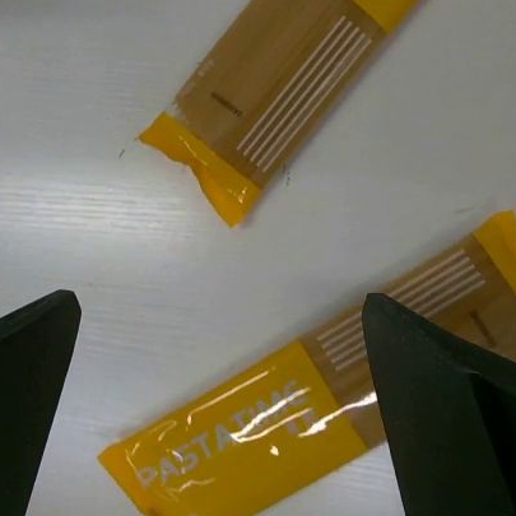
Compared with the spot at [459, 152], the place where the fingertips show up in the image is lower.
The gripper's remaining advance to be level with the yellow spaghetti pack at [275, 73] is 208 millimetres.
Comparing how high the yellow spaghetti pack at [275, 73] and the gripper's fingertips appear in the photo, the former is higher.
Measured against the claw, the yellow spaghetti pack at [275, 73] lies right.
